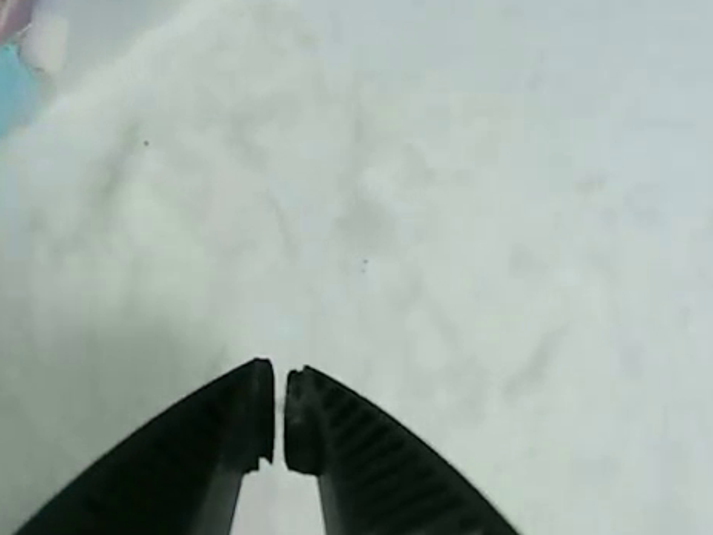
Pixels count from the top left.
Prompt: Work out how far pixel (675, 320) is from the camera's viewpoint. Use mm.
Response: Somewhere near 209 millimetres.

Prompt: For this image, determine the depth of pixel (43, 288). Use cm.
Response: It's roughly 18.3 centimetres from the lens.

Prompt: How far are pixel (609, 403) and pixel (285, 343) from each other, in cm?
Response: Approximately 9.1 centimetres.

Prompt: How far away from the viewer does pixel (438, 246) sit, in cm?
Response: Somewhere near 20.7 centimetres.

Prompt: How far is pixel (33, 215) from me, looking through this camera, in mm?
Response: The depth is 191 millimetres.

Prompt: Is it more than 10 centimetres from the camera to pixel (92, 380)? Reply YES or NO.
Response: YES

